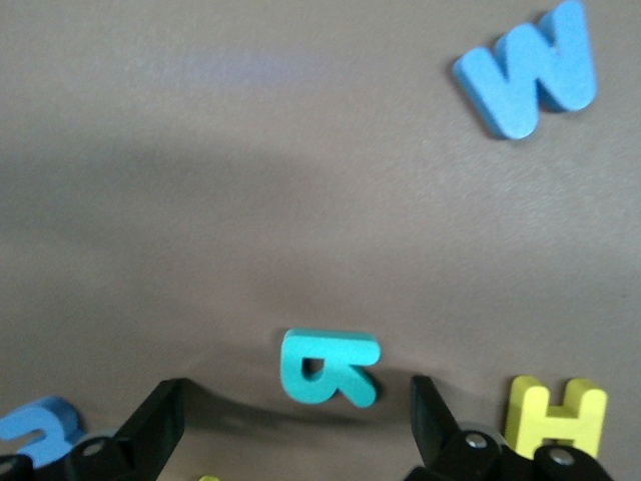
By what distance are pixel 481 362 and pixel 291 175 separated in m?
0.097

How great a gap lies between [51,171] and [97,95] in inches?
1.24

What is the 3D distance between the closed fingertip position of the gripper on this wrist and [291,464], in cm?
3.0

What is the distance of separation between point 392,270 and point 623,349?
0.091 metres

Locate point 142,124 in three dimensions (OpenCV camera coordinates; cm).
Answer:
(-6.1, -4.0, 13.1)

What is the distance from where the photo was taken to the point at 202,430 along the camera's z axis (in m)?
0.149

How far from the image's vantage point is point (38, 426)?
0.464 ft

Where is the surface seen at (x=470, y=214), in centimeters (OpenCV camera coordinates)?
(5.1, -0.9, 13.4)

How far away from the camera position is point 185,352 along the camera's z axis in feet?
0.471

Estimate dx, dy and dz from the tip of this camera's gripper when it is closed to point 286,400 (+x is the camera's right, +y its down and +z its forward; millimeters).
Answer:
(-3, 0, -18)

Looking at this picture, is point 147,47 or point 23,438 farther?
point 23,438

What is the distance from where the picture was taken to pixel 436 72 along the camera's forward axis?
12.6 centimetres

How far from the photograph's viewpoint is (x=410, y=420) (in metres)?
0.147

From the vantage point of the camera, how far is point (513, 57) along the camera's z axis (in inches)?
4.65

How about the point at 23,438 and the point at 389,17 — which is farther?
the point at 23,438

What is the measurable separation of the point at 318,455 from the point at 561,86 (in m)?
0.155

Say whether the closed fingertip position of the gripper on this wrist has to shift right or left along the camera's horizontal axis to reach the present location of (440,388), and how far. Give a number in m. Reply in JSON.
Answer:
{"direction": "right", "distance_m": 0.055}

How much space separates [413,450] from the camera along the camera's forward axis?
149mm

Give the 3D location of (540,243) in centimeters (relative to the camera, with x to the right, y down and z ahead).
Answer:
(7.6, 0.0, 13.5)

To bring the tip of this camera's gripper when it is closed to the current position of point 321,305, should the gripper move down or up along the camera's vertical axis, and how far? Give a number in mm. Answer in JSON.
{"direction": "up", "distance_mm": 37}

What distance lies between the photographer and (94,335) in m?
0.143

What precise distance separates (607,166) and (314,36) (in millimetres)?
108

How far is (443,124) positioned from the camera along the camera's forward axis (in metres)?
0.129

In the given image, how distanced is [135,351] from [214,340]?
0.030m
